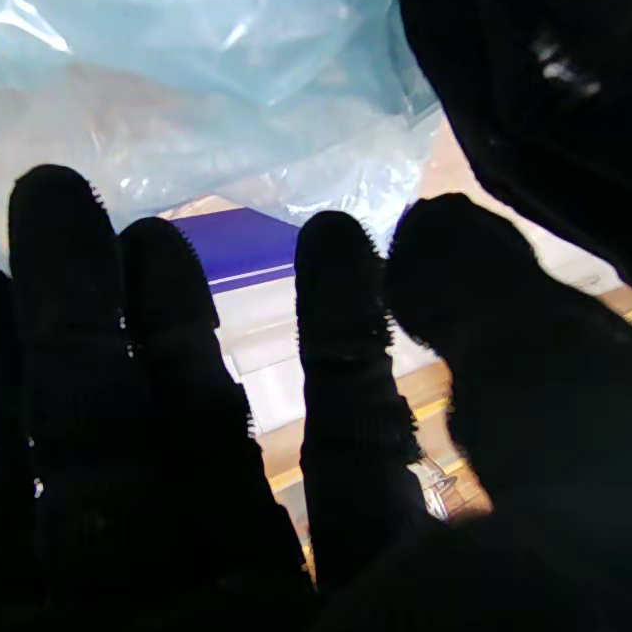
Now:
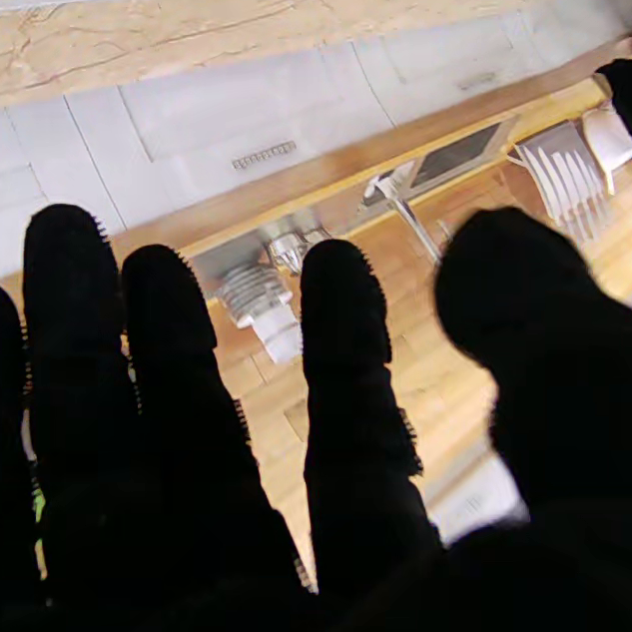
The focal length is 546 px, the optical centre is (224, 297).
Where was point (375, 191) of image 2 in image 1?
hidden
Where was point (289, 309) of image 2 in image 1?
hidden
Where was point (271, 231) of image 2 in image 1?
hidden
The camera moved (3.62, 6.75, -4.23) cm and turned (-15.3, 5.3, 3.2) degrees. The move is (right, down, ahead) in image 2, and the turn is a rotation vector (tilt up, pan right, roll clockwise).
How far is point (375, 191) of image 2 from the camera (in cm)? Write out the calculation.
Match in image 1: hidden, so can't triangulate
Depth ~ 61.0 cm
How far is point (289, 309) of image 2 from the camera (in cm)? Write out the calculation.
Match in image 1: hidden, so can't triangulate
Depth ~ 48.3 cm
